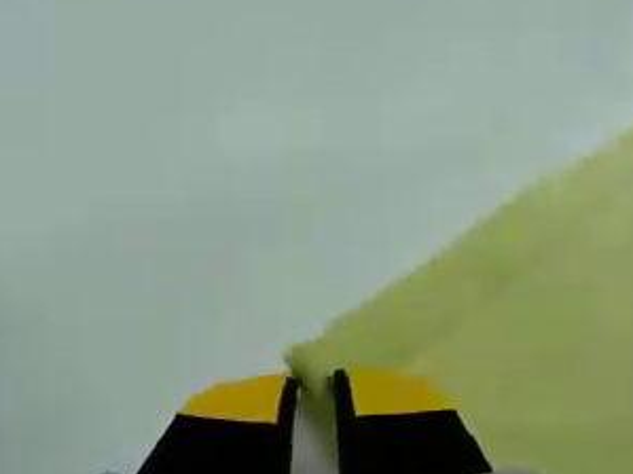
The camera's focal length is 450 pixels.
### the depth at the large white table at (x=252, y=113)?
0.219 m

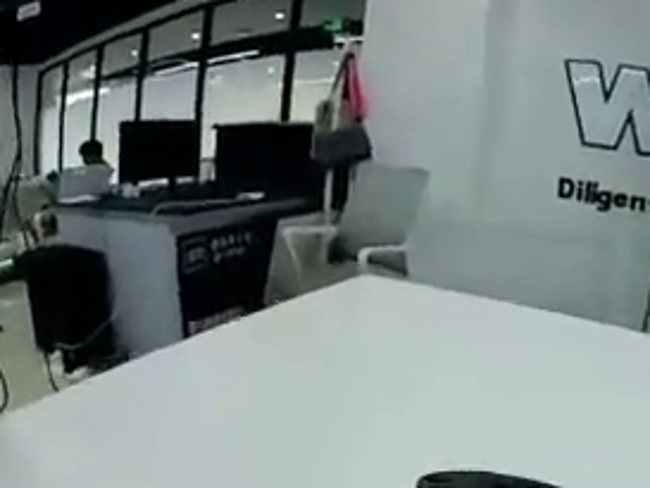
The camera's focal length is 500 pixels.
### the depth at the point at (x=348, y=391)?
0.559 m

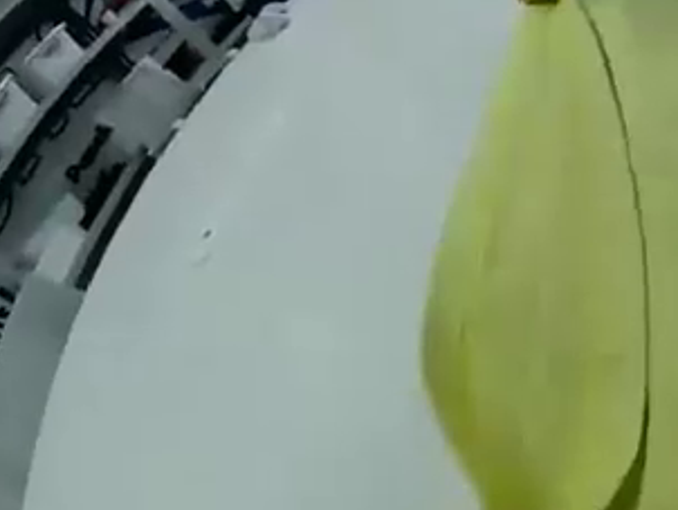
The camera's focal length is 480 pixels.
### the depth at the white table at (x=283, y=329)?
0.271 m

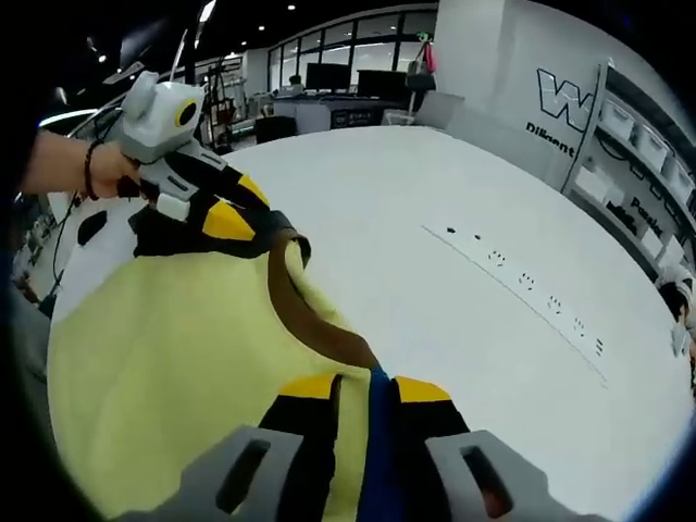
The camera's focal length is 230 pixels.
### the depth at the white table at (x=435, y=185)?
0.328 m

